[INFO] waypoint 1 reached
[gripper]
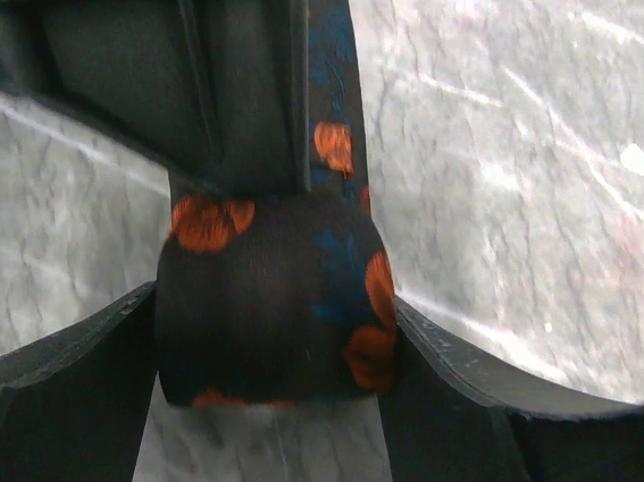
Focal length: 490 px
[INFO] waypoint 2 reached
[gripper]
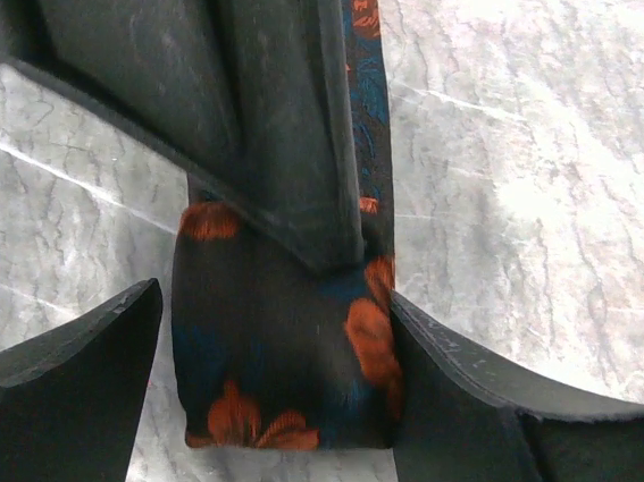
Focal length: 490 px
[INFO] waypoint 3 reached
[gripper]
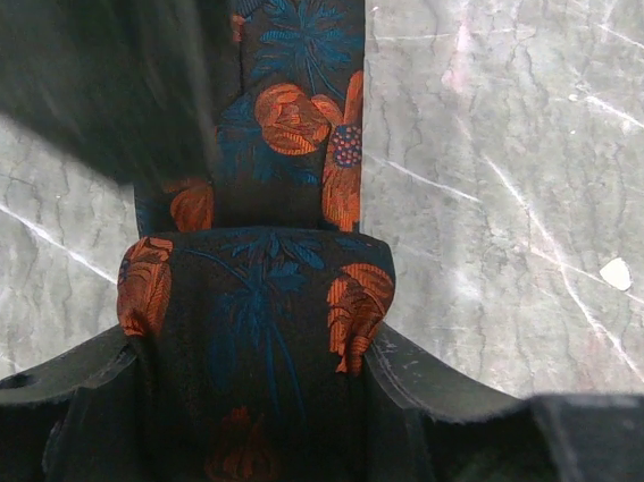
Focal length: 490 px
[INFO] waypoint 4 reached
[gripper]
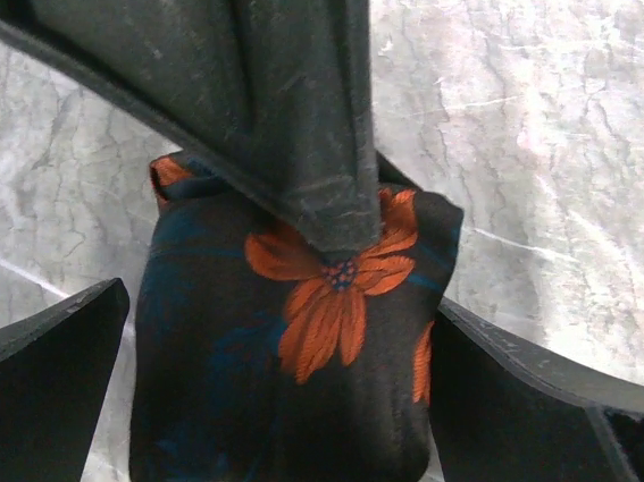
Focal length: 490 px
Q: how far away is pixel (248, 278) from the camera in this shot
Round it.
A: 10 cm
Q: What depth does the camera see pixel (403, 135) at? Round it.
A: 17 cm
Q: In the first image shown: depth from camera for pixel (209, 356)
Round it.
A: 11 cm
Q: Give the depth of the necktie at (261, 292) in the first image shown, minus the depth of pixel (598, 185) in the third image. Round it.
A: -5 cm
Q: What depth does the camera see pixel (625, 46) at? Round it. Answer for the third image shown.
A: 17 cm
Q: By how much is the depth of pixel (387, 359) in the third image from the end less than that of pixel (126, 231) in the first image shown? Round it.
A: 4 cm
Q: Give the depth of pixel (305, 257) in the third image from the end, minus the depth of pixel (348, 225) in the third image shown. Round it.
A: -4 cm
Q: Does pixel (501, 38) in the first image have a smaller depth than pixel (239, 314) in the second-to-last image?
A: No
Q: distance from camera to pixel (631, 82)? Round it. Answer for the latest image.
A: 17 cm
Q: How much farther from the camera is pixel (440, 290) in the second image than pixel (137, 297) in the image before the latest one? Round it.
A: 6 cm
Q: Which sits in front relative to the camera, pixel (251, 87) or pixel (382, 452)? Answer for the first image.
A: Pixel (251, 87)
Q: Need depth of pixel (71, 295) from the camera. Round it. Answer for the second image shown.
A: 16 cm
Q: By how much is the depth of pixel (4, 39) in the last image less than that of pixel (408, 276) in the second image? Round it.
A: 8 cm
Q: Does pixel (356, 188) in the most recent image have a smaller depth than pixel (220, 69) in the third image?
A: Yes
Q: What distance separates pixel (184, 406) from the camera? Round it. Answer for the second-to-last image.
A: 10 cm
